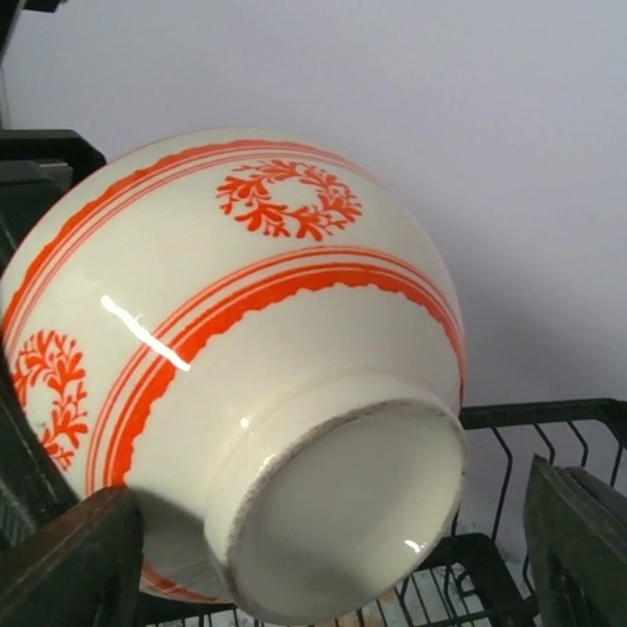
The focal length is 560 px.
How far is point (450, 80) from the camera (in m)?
0.367
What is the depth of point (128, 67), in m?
0.579
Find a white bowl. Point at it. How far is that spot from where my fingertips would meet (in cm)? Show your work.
Where the fingertips would meet: pixel (329, 518), depth ≈ 9.5 cm
White bowl: pixel (229, 307), depth ≈ 8.7 cm
Forward = object depth - fingertip depth = 8.7 - 9.5 = -0.8 cm
Right of the fingertips ≈ -1.6 cm
Down from the fingertips ≈ -3.6 cm
Total distance = √(forward² + right² + down²) = √((-0.8)² + (-1.6)² + (-3.6)²) = 4.0 cm
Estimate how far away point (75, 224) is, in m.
0.096
